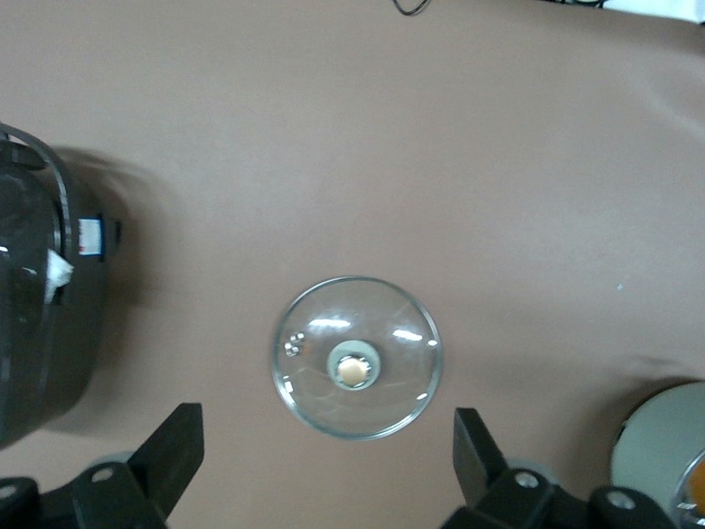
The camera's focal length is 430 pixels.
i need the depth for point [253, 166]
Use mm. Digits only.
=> 602
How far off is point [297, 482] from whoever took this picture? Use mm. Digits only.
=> 635
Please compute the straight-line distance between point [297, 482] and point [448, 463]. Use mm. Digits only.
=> 226
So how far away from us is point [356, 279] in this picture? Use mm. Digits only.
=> 608
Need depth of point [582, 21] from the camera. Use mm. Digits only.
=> 574
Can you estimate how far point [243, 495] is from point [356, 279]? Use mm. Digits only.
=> 369
